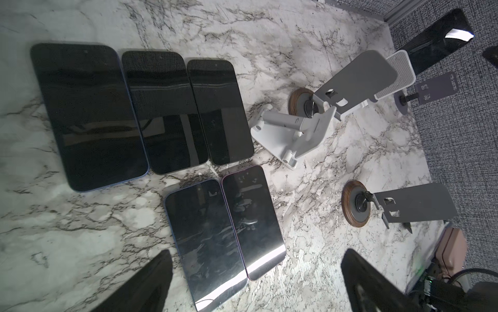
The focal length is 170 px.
horizontal and vertical gripper correction for the dark phone at (213, 79) - Left 60 mm, up 71 mm
the white stand at (286, 134) ahead of fingertips along the gripper's axis - 232 mm
forward distance from the jaw tips along the tool axis to the dark phone at (213, 79) - 221 mm
L/R of the white stand at (286, 134) w.r.t. gripper - Right
